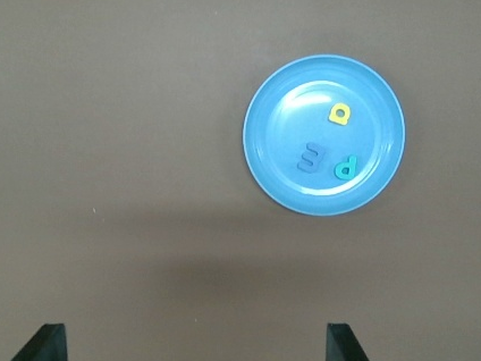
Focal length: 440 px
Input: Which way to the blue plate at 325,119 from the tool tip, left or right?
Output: My answer: right.
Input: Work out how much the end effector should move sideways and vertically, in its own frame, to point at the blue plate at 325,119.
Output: Go 0.134 m to the right and 0.088 m up.
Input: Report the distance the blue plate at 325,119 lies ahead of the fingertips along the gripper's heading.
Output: Looks like 0.396 m.
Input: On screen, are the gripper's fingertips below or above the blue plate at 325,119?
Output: In the image, the gripper's fingertips are below the blue plate at 325,119.
